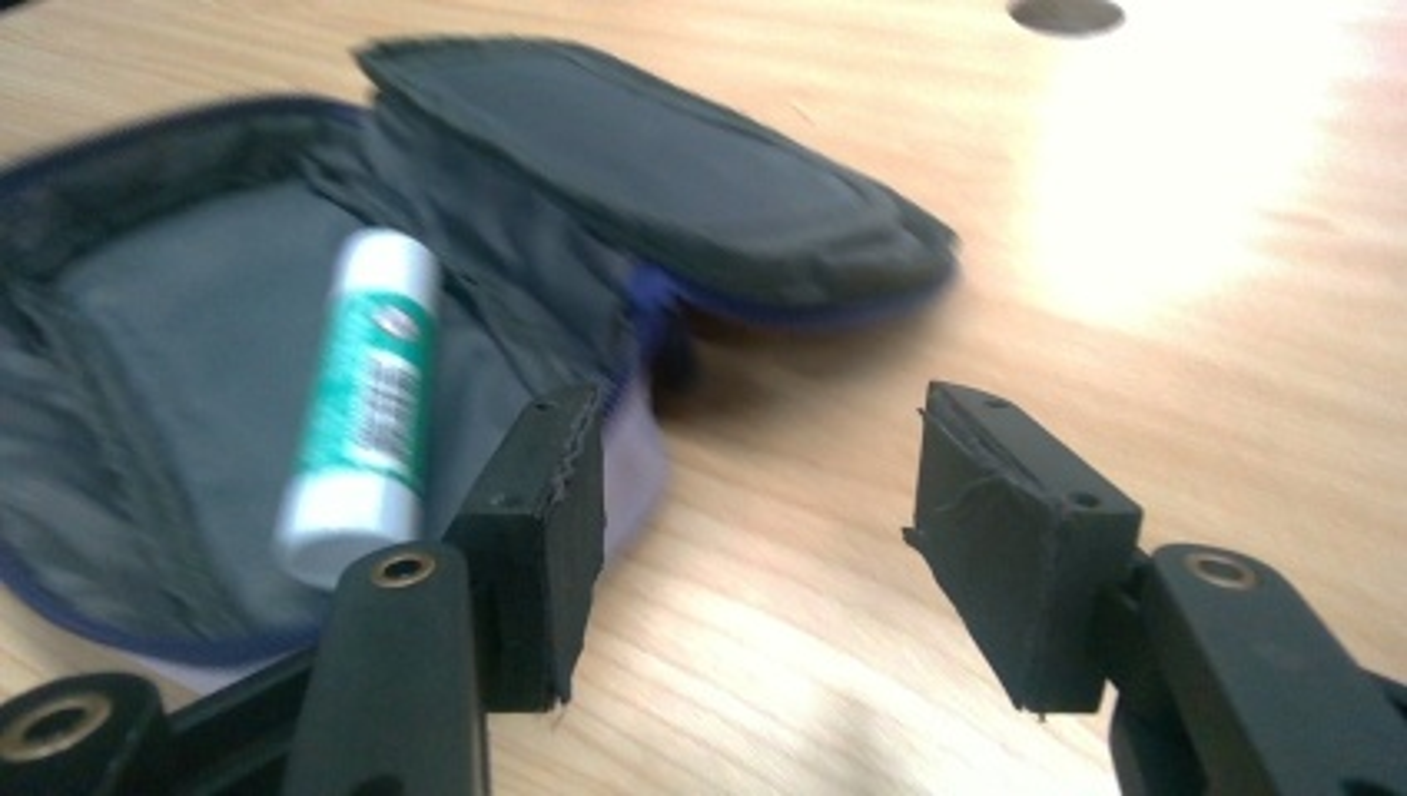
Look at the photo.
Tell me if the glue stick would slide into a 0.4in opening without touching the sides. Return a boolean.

False

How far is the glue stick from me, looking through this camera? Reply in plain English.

Measured from the camera, the glue stick is 5.6in away.

